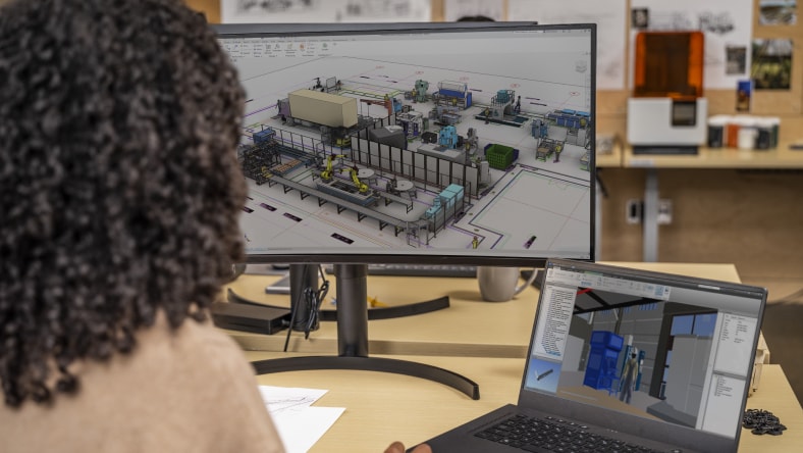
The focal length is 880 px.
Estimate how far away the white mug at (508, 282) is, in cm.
184.9
